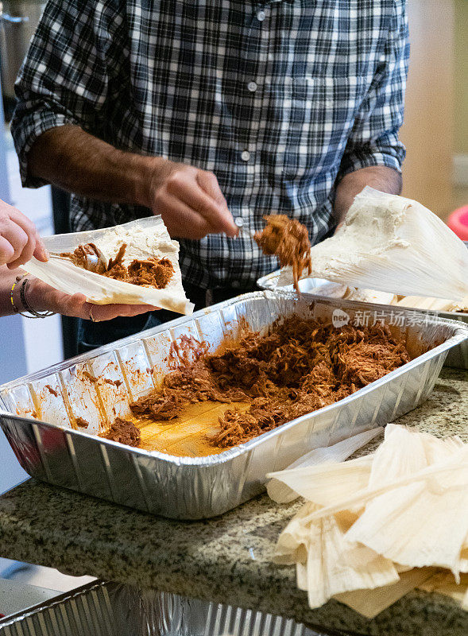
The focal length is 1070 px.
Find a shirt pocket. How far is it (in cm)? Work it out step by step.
Pixel: (311, 122)
Endpoints: (279, 174), (339, 77)
Span in pixels = √((339 - 279)² + (174 - 77)²) = 114 px
Real span ≈ 16.4 cm
Distance from the camera = focal length × real span / span in pixels = 1070 × 16.4 / 114 = 153.9 cm
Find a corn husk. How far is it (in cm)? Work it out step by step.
Pixel: (111, 286)
Endpoints: (27, 262), (179, 272)
Span in pixels = √((179 - 27)² + (272 - 262)²) = 152 px
Real span ≈ 16.0 cm
Distance from the camera = focal length × real span / span in pixels = 1070 × 16.0 / 152 = 112.6 cm
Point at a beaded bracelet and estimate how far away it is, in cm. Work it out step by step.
Pixel: (25, 300)
Endpoints: (14, 281), (36, 317)
Span in pixels = √((36 - 14)² + (317 - 281)²) = 42 px
Real span ≈ 4.8 cm
Distance from the camera = focal length × real span / span in pixels = 1070 × 4.8 / 42 = 122.3 cm
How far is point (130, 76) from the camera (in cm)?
146.7
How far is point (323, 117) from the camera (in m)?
1.546
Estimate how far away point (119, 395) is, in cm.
119.4
